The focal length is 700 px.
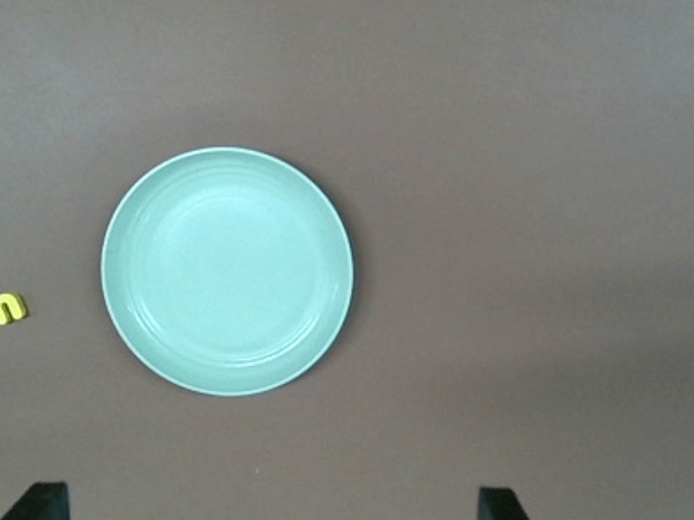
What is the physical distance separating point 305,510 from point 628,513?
0.278 metres

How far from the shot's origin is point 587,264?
0.569 metres

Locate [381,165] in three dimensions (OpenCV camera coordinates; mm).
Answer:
(27, -75, 556)

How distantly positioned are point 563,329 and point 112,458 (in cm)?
39.8

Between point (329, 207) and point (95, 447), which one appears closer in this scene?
point (329, 207)

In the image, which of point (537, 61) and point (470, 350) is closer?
point (537, 61)

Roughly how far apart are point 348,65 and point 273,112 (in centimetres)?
7.0

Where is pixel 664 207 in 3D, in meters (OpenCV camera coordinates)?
(0.255, -0.043, 0.562)

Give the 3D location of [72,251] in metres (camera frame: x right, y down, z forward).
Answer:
(-0.227, -0.007, 0.565)

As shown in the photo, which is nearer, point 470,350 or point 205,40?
point 205,40

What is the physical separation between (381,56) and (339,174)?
0.321 ft

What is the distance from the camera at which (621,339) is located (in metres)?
0.579

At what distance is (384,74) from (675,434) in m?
0.386

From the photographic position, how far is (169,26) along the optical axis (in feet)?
1.763

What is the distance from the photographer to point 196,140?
0.552 m

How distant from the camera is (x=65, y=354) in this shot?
579mm

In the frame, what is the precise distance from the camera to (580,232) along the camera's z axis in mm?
565

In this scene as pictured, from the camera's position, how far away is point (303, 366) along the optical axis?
0.557 metres

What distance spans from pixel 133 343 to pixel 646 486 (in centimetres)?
44.8

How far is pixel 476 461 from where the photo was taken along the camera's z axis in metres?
0.595

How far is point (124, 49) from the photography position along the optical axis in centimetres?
54.0
